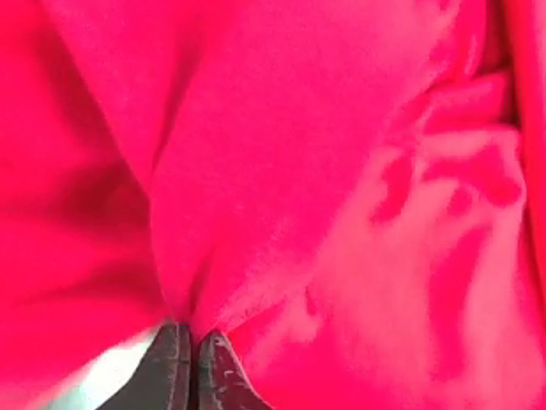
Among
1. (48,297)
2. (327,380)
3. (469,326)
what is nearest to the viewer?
(48,297)

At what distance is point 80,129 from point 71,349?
66 millimetres

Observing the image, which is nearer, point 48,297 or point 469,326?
point 48,297

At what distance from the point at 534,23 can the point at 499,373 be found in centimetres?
13.6

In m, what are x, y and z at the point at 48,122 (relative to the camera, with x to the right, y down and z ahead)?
(-0.067, -0.025, 0.203)

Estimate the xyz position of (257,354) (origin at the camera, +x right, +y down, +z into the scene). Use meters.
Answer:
(-0.005, 0.048, 0.218)

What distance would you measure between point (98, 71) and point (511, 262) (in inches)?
7.08

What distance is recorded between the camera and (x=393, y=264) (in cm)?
25.5

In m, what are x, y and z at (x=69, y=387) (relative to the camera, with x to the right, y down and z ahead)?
(-0.066, 0.060, 0.216)

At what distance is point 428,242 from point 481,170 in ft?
0.120

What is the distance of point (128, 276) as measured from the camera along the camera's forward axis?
20.2 centimetres

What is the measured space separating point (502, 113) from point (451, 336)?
0.293 ft

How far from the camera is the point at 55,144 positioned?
20.4 cm

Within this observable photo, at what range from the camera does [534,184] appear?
282 mm

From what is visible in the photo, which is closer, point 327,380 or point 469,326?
point 327,380

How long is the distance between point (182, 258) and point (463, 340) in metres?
0.160

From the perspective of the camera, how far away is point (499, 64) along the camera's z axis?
0.280 meters

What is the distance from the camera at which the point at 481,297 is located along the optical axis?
0.273 metres

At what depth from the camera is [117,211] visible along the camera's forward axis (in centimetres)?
21.0

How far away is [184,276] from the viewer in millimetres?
148

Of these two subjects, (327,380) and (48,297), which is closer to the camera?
(48,297)

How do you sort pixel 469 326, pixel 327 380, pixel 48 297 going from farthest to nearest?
pixel 469 326 → pixel 327 380 → pixel 48 297

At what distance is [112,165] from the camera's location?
20.9 centimetres
